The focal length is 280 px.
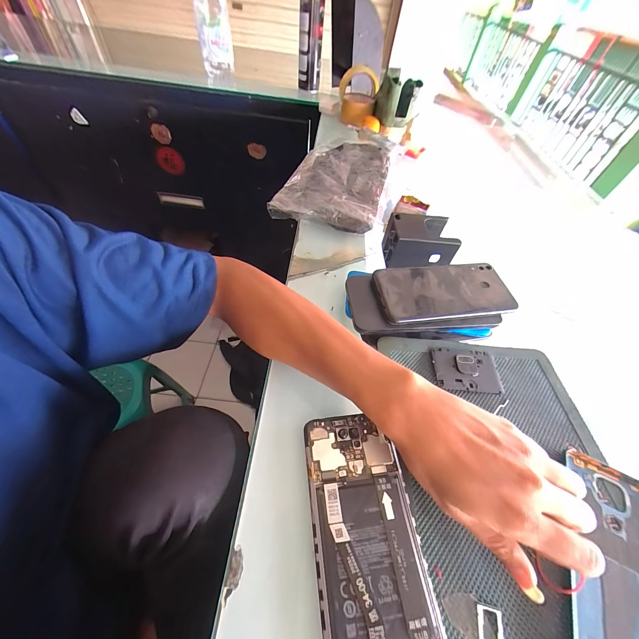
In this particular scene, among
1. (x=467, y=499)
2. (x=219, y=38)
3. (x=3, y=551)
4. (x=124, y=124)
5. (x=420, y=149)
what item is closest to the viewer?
(x=467, y=499)

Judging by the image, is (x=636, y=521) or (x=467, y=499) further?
(x=636, y=521)

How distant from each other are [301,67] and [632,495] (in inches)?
42.53

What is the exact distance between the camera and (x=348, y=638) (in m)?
0.16

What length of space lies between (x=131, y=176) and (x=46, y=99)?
0.869 feet

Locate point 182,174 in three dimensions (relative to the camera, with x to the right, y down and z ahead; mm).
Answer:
(-465, -490, 934)

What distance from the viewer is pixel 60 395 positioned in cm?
25.5

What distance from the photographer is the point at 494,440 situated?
0.18 meters

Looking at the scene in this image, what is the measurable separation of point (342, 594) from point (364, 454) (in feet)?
0.28

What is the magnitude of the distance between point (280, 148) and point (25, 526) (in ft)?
3.31

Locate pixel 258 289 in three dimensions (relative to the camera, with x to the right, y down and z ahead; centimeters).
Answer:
(-6.0, -2.9, 26.8)

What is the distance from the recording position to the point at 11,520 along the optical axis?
22.9cm

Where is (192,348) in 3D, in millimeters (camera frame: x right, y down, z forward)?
(-663, 150, 1439)

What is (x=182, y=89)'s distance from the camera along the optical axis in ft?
2.62

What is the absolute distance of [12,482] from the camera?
22.5 centimetres

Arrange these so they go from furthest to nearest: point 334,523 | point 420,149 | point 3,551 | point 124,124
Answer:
point 124,124, point 420,149, point 3,551, point 334,523

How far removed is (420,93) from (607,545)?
2.482 feet

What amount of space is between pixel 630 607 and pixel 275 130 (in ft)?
3.54

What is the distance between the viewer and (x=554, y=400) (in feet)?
0.91

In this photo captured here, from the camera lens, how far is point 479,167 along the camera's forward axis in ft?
2.67

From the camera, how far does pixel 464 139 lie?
762 mm

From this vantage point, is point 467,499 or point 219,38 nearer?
point 467,499

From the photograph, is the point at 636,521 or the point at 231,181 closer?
the point at 636,521
